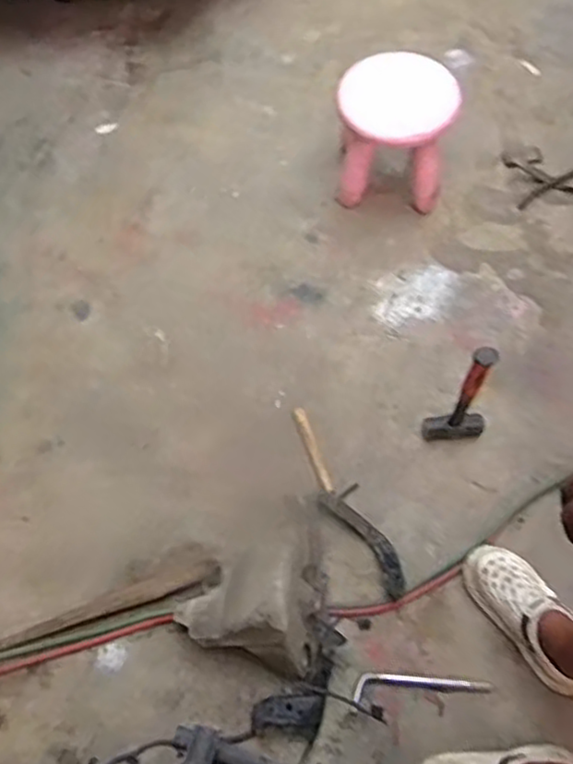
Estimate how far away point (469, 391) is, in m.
1.434
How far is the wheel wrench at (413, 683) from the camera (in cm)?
139.2
